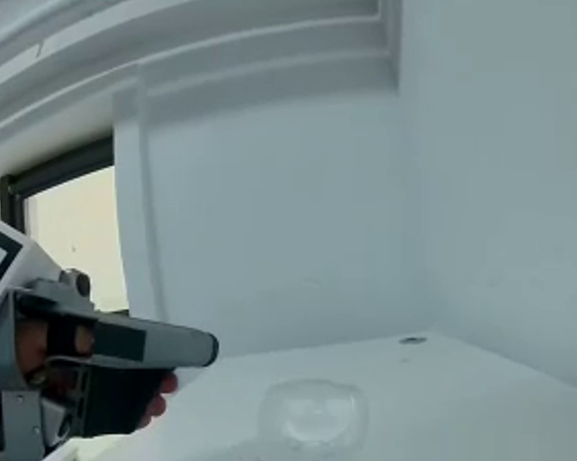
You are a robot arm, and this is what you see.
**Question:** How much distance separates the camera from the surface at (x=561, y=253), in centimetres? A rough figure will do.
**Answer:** Approximately 38 centimetres

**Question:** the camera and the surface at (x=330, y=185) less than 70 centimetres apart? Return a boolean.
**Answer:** False

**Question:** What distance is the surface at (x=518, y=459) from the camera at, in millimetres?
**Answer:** Approximately 175 millimetres

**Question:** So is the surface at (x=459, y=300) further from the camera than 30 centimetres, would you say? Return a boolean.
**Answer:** True

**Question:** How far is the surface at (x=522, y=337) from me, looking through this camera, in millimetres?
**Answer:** Approximately 466 millimetres

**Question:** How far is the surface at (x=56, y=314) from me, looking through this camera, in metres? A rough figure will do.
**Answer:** Approximately 0.16 metres

